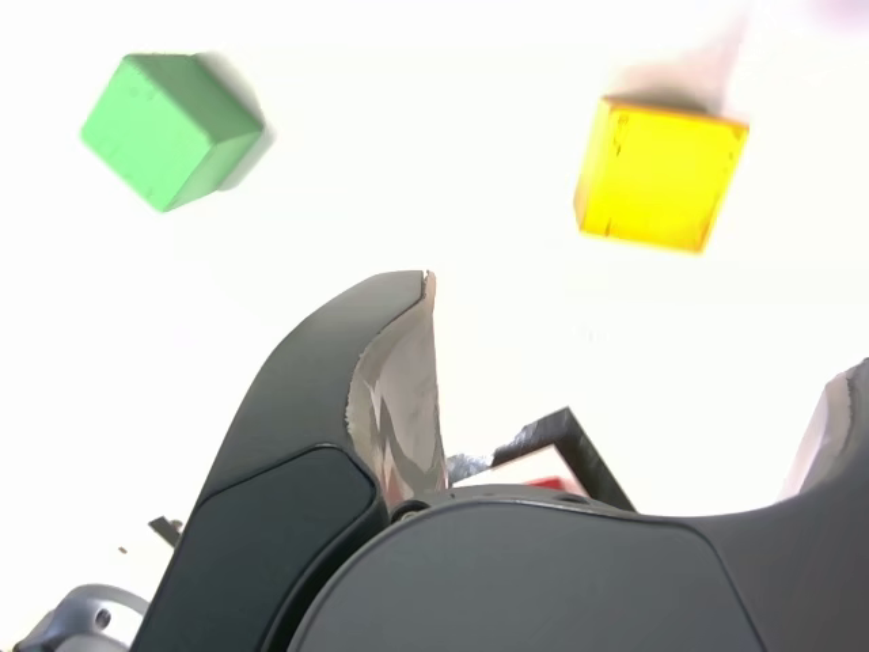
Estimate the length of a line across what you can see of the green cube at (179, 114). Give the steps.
Real size ≈ 5.7 cm
Edges: (120, 178), (217, 75)
Size in pixels = √((217 - 120)² + (178 - 75)²) = 141 px
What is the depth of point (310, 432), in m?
0.074
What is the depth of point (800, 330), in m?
0.215
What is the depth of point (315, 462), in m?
0.070
